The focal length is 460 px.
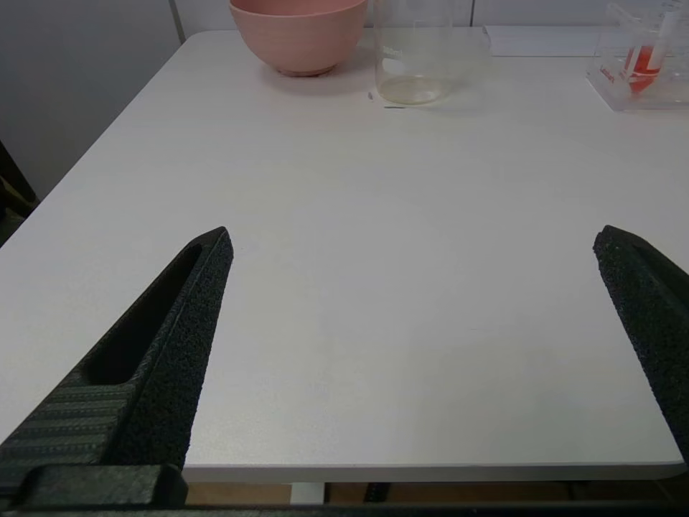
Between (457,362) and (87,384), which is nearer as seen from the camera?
(87,384)

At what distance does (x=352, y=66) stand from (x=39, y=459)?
0.52m

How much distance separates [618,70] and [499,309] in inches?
13.28

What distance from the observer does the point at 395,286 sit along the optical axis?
0.935 feet

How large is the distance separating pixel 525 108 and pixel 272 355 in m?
0.34

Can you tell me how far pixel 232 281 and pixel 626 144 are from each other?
0.34 meters

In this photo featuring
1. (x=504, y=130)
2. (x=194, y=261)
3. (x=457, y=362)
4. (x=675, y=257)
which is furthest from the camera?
(x=504, y=130)

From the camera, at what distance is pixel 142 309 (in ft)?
0.29

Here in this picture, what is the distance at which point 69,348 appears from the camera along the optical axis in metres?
0.27

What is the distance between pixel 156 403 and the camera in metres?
0.08

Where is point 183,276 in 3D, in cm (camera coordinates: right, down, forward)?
(-3.4, 0.4, 10.0)

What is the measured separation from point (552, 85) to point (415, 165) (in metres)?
0.20

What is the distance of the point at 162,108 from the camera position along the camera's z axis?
477 millimetres

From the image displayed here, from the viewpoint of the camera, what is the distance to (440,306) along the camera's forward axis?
0.889 ft

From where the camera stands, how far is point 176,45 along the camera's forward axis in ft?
2.21

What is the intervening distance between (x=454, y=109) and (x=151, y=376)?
418mm

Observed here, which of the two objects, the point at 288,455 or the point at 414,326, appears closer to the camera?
the point at 288,455

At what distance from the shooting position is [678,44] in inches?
15.38

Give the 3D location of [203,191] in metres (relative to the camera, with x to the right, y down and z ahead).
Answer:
(-0.110, -0.053, 0.372)

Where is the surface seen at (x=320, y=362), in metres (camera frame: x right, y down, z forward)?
(-0.012, 0.056, 0.251)

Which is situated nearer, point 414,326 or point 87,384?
point 87,384

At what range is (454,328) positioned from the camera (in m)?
0.26

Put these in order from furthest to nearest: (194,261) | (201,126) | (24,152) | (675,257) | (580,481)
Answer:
(24,152)
(201,126)
(675,257)
(580,481)
(194,261)
